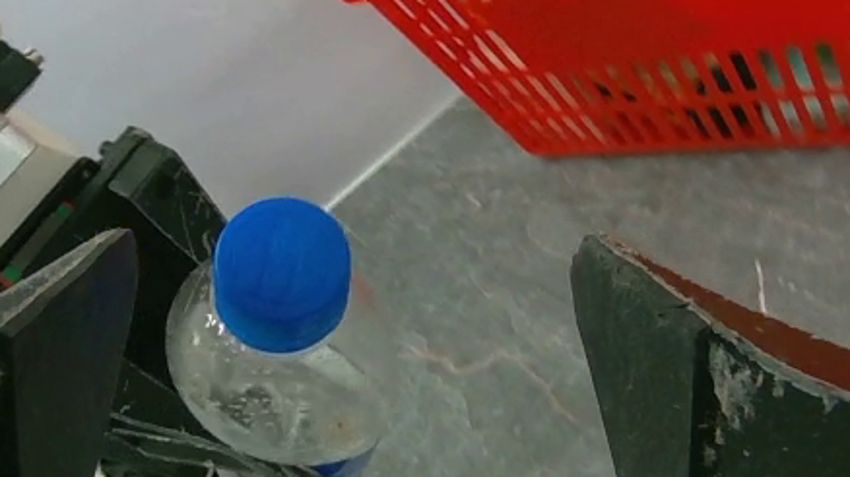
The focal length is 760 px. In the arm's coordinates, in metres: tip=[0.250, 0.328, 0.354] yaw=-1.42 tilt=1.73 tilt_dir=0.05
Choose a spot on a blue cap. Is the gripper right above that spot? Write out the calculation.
Blue cap: at (282, 253)
Where the gripper would land: below the image
Error right in the image ≈ -0.017 m
Error up in the image ≈ 0.008 m
Image right, in the arm's axes = (cos(yaw), sin(yaw)) = (cos(-1.42), sin(-1.42)) = (0.150, -0.989)
Image up, in the arm's axes = (-sin(yaw), cos(yaw)) = (0.989, 0.150)
Move = error right · image right + error up · image up = -0.017 · (0.150, -0.989) + 0.008 · (0.989, 0.150) = (0.005, 0.018) m
New position = tip + move = (0.250, 0.328) + (0.005, 0.018) = (0.255, 0.346) m
Length of the move = √(0.005² + 0.018²) = 0.019 m
Lined up (within 0.02 m)? 0.019 < 0.02, so yes
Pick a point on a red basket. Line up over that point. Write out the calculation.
Red basket: at (666, 20)
Where the gripper would land: below the image
Error right in the image ≈ 0.087 m
Error up in the image ≈ 0.277 m
Image right, in the arm's axes = (cos(yaw), sin(yaw)) = (cos(-1.42), sin(-1.42)) = (0.150, -0.989)
Image up, in the arm's axes = (-sin(yaw), cos(yaw)) = (0.989, 0.150)
Move = error right · image right + error up · image up = 0.087 · (0.150, -0.989) + 0.277 · (0.989, 0.150) = (0.287, -0.044) m
New position = tip + move = (0.250, 0.328) + (0.287, -0.044) = (0.537, 0.284) m
Length of the move = √(0.287² + (-0.044)²) = 0.290 m
Lined up before the move (within 0.02 m)? 0.290 ≥ 0.02, so no
